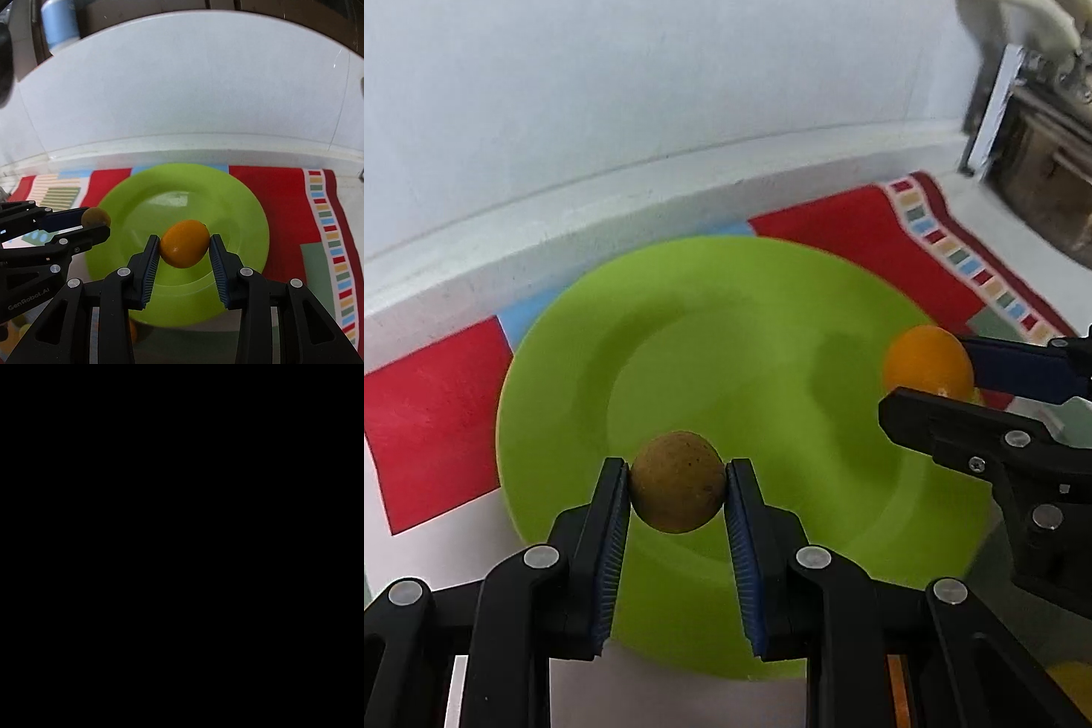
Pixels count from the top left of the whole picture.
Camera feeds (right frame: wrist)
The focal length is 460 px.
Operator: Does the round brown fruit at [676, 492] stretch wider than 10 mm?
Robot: Yes
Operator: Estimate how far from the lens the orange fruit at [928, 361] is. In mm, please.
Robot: 137 mm
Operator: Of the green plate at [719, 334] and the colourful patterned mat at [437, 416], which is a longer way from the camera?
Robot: The green plate
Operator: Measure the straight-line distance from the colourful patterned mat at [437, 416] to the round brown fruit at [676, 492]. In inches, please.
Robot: 5.4 in
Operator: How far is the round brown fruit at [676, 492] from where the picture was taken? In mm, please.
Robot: 106 mm
